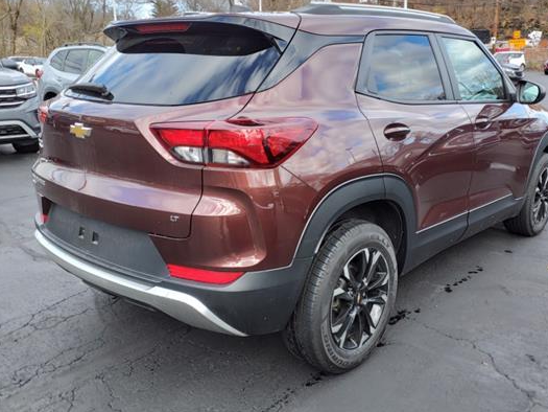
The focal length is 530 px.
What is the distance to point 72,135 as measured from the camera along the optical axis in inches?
107

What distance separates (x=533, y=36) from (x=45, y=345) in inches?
2393

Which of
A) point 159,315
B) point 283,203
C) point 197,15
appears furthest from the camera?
point 159,315

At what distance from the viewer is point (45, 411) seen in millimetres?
2570

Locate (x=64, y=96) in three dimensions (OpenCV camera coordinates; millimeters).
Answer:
(-1188, -619, 3031)

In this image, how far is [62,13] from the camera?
160ft

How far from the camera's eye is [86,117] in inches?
104

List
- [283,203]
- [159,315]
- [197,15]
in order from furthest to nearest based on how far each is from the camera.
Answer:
[159,315]
[197,15]
[283,203]

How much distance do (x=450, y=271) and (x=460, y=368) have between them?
4.45 feet

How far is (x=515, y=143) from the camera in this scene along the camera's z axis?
3982 millimetres

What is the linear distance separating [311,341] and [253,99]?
1.17 metres

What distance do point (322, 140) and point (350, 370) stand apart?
124 cm

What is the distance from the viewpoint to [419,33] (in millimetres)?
3240

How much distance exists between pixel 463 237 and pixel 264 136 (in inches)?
81.7

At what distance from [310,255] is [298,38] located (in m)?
1.04

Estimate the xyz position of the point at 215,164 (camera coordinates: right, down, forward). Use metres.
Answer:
(-0.24, -0.17, 2.21)

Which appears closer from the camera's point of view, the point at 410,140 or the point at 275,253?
the point at 275,253

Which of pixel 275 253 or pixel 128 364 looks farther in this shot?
pixel 128 364

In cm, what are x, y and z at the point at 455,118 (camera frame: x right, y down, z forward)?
(115, -55, 329)

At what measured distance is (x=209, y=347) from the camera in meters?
3.05

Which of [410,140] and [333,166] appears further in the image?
[410,140]

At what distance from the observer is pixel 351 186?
2.53m

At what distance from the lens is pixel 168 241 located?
7.60 ft
